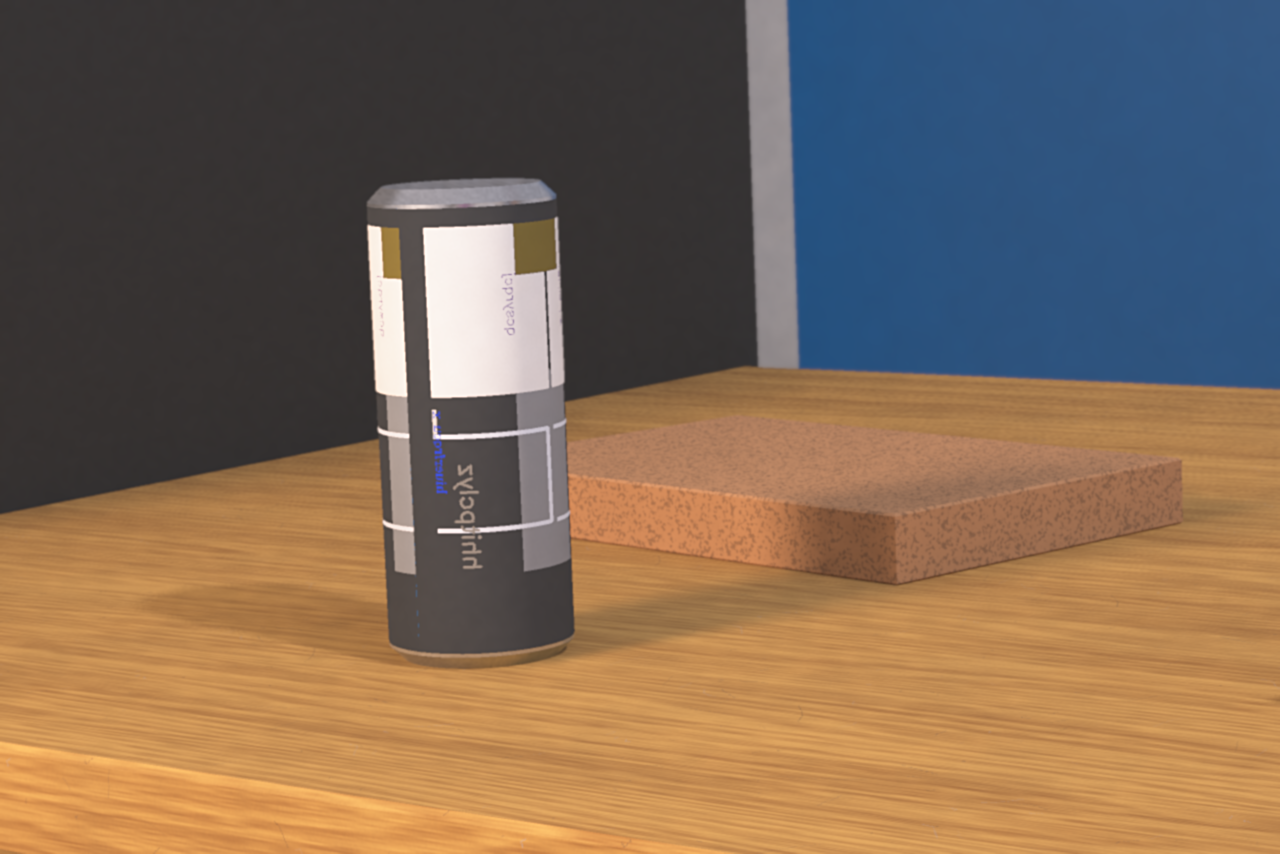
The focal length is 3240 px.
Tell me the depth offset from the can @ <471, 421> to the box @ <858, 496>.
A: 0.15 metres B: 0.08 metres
A: 0.15 metres

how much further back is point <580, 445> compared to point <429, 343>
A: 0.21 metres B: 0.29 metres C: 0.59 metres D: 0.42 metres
B: 0.29 metres

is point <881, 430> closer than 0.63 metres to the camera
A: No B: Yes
A: No

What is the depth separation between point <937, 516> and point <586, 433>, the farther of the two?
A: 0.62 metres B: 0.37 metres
B: 0.37 metres

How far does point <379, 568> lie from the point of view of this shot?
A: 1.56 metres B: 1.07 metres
B: 1.07 metres

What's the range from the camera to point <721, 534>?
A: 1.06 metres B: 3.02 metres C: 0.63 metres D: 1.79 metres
A: 1.06 metres

